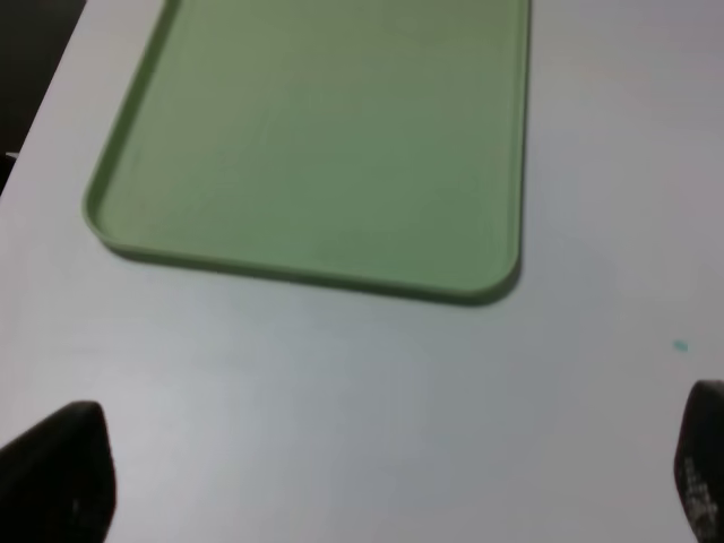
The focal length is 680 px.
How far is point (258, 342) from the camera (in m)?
0.388
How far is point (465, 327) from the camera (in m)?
0.395
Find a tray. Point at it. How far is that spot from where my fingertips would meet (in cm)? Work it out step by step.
Where the fingertips would meet: at (386, 443), depth ≈ 12.4 cm
Tray: at (325, 141), depth ≈ 45.7 cm
Forward = object depth - fingertip depth = 45.7 - 12.4 = 33.3 cm
Right of the fingertips ≈ -3.2 cm
Down from the fingertips ≈ -12.0 cm
Distance = √(forward² + right² + down²) = √(33.3² + (-3.2)² + (-12.0)²) = 35.5 cm
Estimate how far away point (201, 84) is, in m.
0.479
